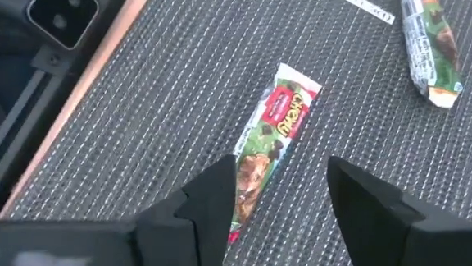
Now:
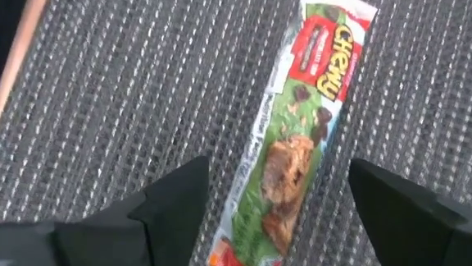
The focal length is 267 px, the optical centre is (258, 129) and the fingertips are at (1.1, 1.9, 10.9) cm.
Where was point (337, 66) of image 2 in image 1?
[290, 117]
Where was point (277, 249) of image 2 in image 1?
[238, 219]
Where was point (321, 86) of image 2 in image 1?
[279, 127]
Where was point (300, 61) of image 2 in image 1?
[269, 111]
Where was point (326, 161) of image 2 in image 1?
[278, 175]
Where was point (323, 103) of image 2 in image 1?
[279, 138]
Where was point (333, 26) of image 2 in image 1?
[292, 93]
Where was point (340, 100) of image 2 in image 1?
[290, 137]
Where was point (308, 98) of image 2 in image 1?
[271, 133]
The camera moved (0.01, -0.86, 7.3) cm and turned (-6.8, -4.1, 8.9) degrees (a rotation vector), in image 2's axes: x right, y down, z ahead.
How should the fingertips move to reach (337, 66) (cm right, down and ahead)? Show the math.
Same point in image 1: (290, 117)
Lens distortion: small
Corrected for the turn = (290, 117) rotated by (6.8, 4.1, -8.9) degrees = (305, 78)
Shift in x = 305 - 337 = -32 px
Pixels from centre = 305 - 258 = 47 px
Depth = (focal length × move right - pixels from centre × move ahead) / shift = (267 × 0.01 - 47 × 7.3) / (-32) = (2.67 - 343.1) / (-32) = -340.43 / (-32) = 10.6 cm
Right of the camera = (x - centre x) × depth / focal length = (337 - 258) × 10.6 / 267 = 3.1 cm
Down from the camera = (y - centre y) × depth / focal length = (66 - 129) × 10.6 / 267 = -2.5 cm
Offset = (right, down, depth) - fingertips = (3.1, -2.5, 10.6) - (1.1, 1.9, 10.9) = (2.0, -4.4, -0.3) cm
If I closed now, would that point be between the fingertips? no
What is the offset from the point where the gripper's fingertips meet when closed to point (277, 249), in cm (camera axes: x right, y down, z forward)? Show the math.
Same point in image 1: (238, 219)
Lens distortion: small
Corrected for the turn = (238, 219) rotated by (6.8, 4.1, -8.9) degrees = (269, 185)
Shift in y = 185 - 249 = -64 px
Pixels from centre = 185 - 129 = 56 px
Depth = (focal length × move down - pixels from centre × move ahead) / shift = (267 × (-0.86) - 56 × 7.3) / (-64) = (-229.62 - 408.8) / (-64) = -638.42 / (-64) = 10.0 cm
Right of the camera = (x - centre x) × depth / focal length = (277 - 258) × 10.0 / 267 = 0.7 cm
Down from the camera = (y - centre y) × depth / focal length = (249 - 129) × 10.0 / 267 = 4.5 cm
Offset = (right, down, depth) - fingertips = (0.7, 4.5, 10.0) - (1.1, 1.9, 10.9) = (-0.4, 2.6, -0.9) cm
If I closed now, would that point be between the fingertips? no
